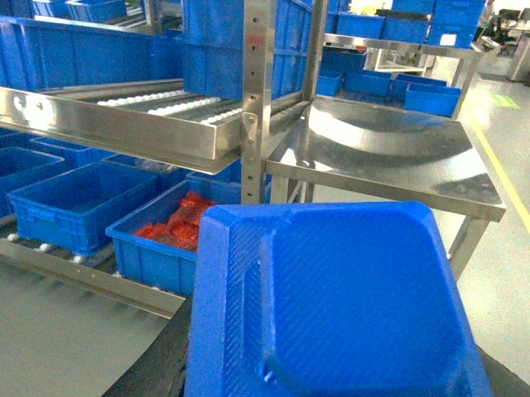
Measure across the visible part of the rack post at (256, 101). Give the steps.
Actual size: about 6.0 cm
Edge pixels: (242, 101), (270, 102)
Apparent size = sqrt((270 - 242)^2 + (102 - 101)^2) = 28 px
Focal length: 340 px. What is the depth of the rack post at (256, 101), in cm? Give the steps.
Depth = focal length * actual size / apparent size = 340 * 6.0 / 28 = 72.9 cm
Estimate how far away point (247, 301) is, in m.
0.067
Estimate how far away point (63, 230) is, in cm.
109.7
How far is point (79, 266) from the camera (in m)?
1.074
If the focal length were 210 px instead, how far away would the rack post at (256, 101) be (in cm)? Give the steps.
Depth = focal length * actual size / apparent size = 210 * 6.0 / 28 = 45.0 cm
